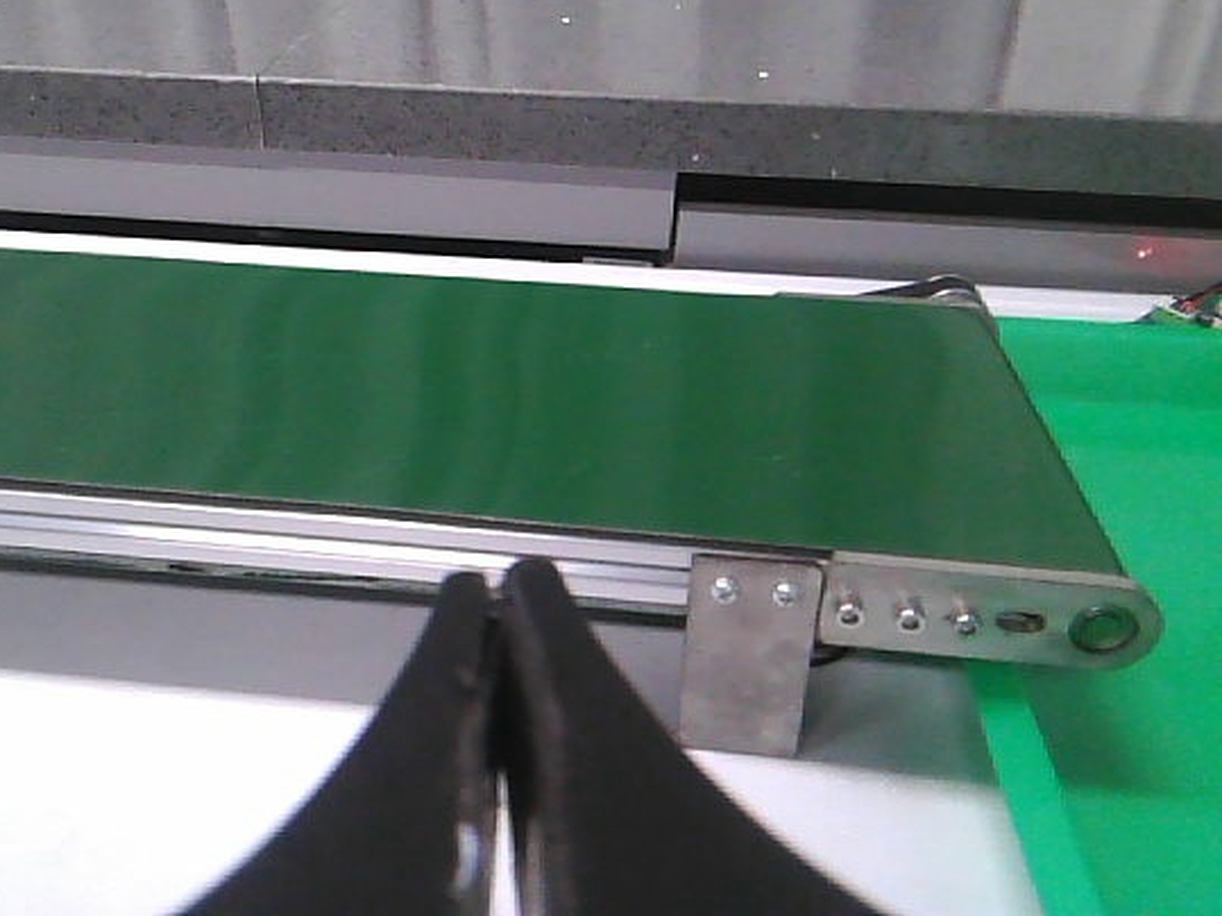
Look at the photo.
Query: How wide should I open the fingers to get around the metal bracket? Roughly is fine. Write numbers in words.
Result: Three centimetres.
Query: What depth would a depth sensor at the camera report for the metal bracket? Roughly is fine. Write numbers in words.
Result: Thirty centimetres.
